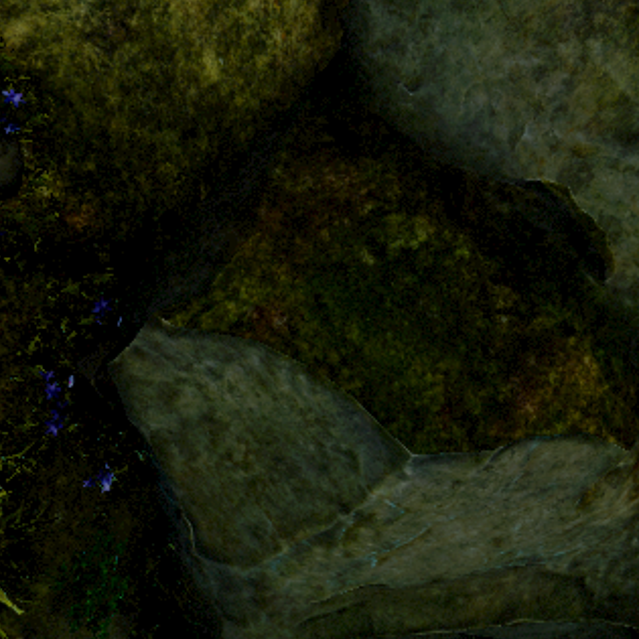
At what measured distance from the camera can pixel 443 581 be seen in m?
5.07

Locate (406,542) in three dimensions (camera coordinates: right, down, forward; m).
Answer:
(0.57, 1.38, 4.51)

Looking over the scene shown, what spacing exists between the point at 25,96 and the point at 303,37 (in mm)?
2085

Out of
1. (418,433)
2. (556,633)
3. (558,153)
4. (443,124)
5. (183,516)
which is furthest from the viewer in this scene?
(556,633)

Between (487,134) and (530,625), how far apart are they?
4.99 metres

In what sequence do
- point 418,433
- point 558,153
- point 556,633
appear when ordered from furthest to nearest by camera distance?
point 556,633
point 558,153
point 418,433

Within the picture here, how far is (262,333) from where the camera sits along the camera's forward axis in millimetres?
3919

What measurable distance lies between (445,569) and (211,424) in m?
1.95

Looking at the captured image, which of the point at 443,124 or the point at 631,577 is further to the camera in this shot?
the point at 631,577

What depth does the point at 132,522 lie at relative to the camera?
5216mm

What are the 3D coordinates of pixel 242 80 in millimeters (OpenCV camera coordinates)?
(-583, -1837, 4705)

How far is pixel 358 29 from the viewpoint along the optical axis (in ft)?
15.4

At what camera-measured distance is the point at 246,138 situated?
4911 mm

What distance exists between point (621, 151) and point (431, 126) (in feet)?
4.33

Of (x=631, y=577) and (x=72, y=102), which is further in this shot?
(x=631, y=577)

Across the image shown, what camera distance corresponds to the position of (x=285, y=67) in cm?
483

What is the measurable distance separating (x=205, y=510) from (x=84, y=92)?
9.78 ft

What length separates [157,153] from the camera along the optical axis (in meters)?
4.51

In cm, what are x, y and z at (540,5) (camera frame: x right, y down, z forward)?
(139, -197, 375)

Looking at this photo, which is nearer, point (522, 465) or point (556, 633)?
point (522, 465)

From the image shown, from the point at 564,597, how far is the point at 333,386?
9.51 ft

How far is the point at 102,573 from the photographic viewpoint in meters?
4.85

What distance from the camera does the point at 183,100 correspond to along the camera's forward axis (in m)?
4.54
